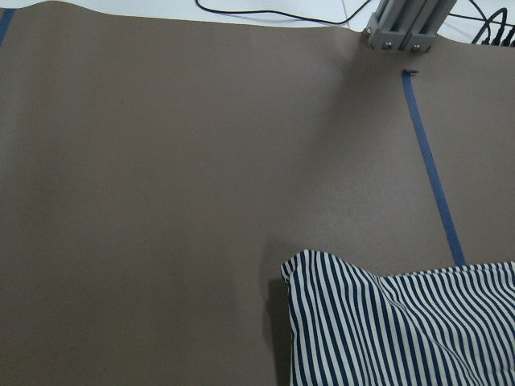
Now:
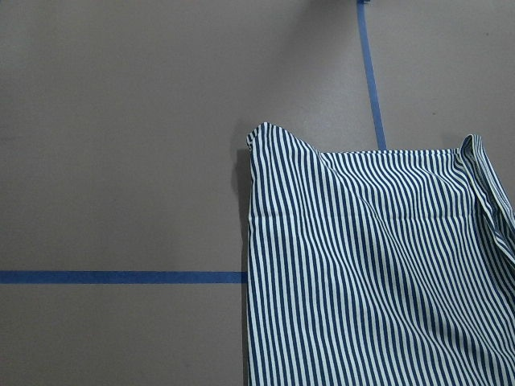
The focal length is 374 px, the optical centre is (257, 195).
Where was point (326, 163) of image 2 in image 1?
[390, 296]
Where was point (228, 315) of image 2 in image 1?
out of view
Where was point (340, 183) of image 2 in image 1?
[415, 327]
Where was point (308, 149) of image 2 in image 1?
[366, 281]
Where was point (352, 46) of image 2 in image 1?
[402, 127]
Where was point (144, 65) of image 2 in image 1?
[147, 175]
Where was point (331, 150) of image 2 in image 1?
[393, 272]
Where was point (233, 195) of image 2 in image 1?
[267, 352]
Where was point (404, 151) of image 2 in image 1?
[490, 265]
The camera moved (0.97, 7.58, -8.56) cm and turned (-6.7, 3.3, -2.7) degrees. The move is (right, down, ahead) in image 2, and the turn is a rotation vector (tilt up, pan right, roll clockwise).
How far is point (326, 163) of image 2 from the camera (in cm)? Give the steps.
Match in image 1: (390, 296)
Lens distortion: small
With the camera's turn undone = (390, 296) rotated by (6.7, -3.3, 2.7) degrees = (360, 254)
Shift in y = 254 − 163 = 91 px
Pixels from centre = 254 − 195 = 59 px
Depth = (focal length × move down − pixels from centre × move ahead) / shift = (374 × 7.58 − 59 × (-8.56)) / 91 = (2834.92 − (-505.04)) / 91 = 3339.96 / 91 = 36.7 cm
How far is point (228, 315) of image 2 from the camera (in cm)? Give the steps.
Match in image 1: out of view, so can't triangulate
Depth by eye ≈ 30.8 cm
